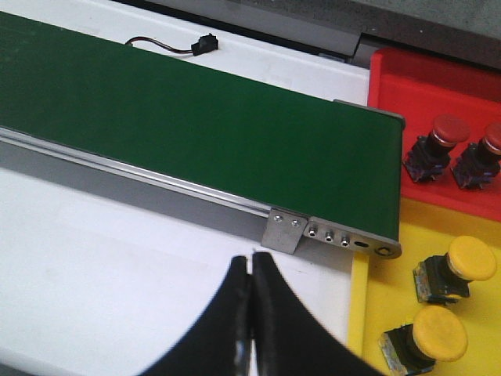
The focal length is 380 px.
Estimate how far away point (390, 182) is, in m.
0.36
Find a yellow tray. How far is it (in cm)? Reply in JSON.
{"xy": [390, 305], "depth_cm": 36.2}
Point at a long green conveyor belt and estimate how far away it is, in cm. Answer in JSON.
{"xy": [268, 146], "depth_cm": 37.0}
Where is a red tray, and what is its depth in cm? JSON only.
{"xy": [418, 86], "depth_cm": 54.8}
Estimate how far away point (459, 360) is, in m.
0.34
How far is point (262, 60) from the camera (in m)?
0.55
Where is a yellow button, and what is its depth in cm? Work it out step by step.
Position in the image: (439, 333)
Edges: (412, 333), (466, 333)
Size in the image = 466 - 412 = 54 px
True size ≈ 3.8 cm
Depth = focal length * true size / size in the image = 380 * 3.8 / 54 = 26.7 cm
